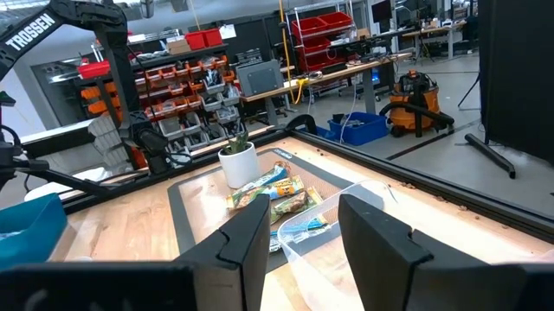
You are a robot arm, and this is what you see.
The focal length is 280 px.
Distance of the spot at <319, 54> from the lens?
approximately 4.6 m
If I'm looking through this camera, how far away is the spot at <177, 84>?
approximately 2.2 m
What is the direct line distance between the spot at <196, 167> and the spot at <177, 84>?
approximately 1.7 m
